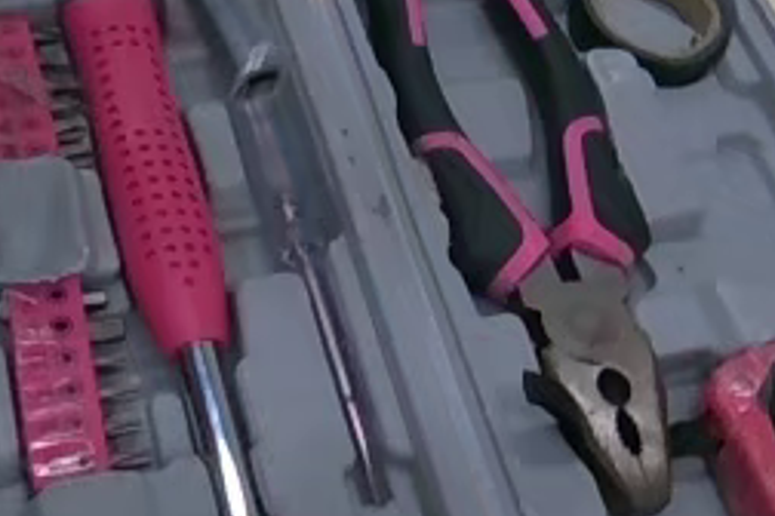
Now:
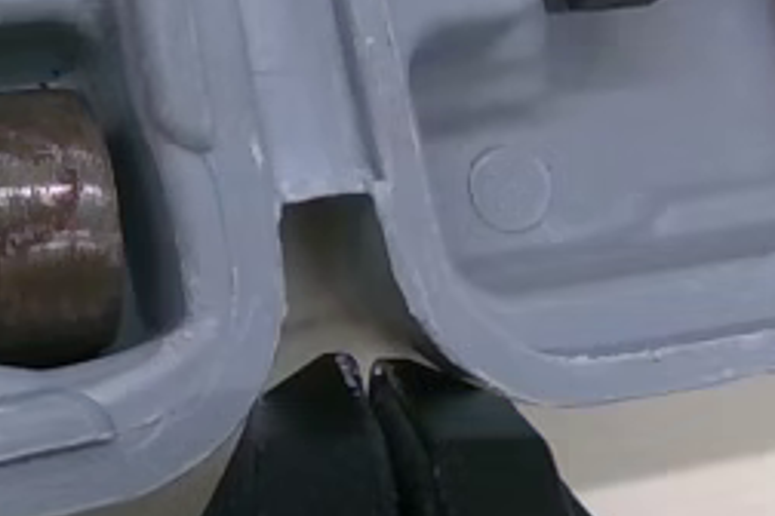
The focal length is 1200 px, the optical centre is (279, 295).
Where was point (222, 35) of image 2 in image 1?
out of view
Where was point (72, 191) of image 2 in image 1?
out of view
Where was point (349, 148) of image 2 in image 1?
out of view
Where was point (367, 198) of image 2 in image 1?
out of view
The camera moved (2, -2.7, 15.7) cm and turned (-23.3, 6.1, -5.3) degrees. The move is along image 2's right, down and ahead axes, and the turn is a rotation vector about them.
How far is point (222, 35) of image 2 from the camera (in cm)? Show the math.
Same point in image 1: out of view, so can't triangulate
Depth by eye ≈ 9.2 cm
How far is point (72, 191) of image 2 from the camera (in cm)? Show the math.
Same point in image 1: out of view, so can't triangulate
Depth by eye ≈ 8.8 cm
